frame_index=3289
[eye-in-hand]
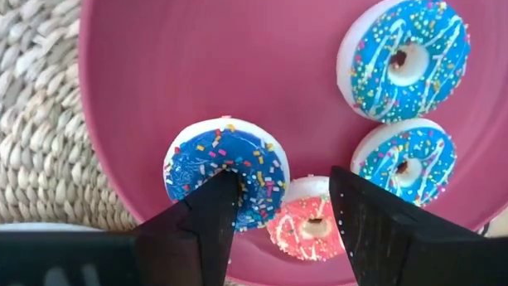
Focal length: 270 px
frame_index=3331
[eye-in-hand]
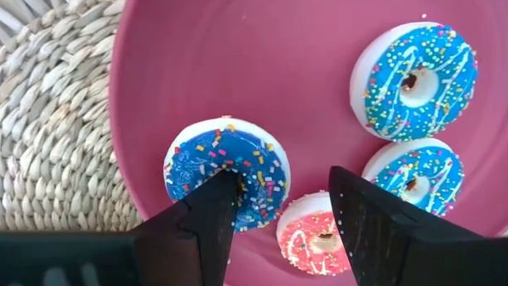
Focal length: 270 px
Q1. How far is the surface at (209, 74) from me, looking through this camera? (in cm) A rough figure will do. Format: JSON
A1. {"result_cm": 11}

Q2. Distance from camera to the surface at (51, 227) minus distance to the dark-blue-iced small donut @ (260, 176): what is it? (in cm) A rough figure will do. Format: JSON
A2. {"result_cm": 4}

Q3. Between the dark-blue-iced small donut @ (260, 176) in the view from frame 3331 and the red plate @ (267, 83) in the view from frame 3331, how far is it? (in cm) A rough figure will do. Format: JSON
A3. {"result_cm": 4}

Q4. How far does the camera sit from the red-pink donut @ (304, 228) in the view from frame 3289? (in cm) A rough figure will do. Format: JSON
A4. {"result_cm": 13}

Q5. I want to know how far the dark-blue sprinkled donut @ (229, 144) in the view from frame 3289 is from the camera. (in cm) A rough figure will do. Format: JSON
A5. {"result_cm": 9}

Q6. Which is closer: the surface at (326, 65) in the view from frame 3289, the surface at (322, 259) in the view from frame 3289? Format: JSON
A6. {"result": "surface at (326, 65) in the view from frame 3289"}

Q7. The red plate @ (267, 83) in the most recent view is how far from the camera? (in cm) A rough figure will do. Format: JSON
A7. {"result_cm": 11}

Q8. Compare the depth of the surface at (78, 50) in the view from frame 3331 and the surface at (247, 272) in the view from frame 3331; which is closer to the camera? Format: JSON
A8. {"result": "surface at (78, 50) in the view from frame 3331"}

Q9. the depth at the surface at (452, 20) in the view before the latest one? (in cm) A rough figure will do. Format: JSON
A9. {"result_cm": 9}

